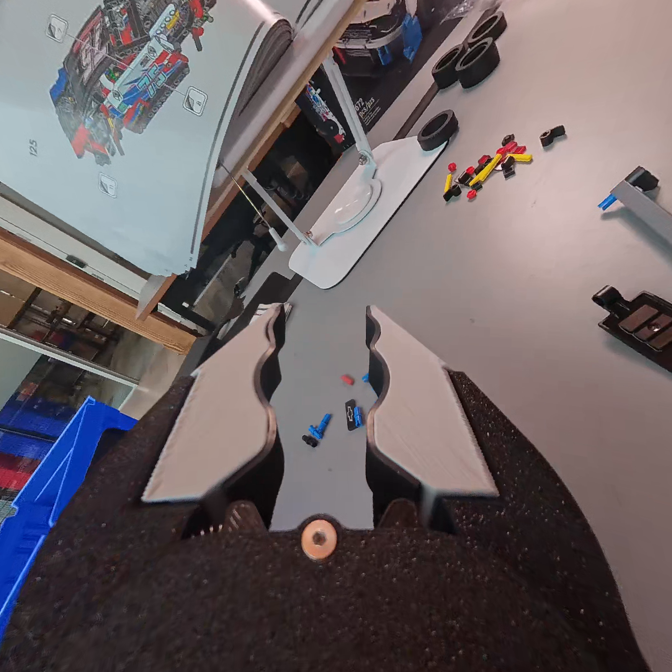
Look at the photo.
Input: Less than 3 cm from the camera: is that where pixel (226, 400) is? True or false?
Output: False
Input: Under 7 cm from the camera, the grey beam at (659, 216)? True or false?
Output: False
Input: Is the camera closer to the black panel at (651, 328) than to the open instruction book at (106, 93)? True or false?
Output: True
Input: The red pin at (347, 379) and the white stand at (356, 220): which of them is farther from the lens?
Output: white stand
Input: how far away is pixel (190, 390) from the camera in this shot
In centimetres, please.
Output: 8.7
Input: between pixel (458, 237) and pixel (334, 289) which is further from camera
Output: pixel (334, 289)
Input: Next: pixel (231, 184) or the black emblem tile at (350, 413), which is closer to the camera?
Output: black emblem tile at (350, 413)
Input: How much distance lies between the black panel at (651, 328) and the red pin at (347, 379), point to point (centimetres)?
Output: 18.2
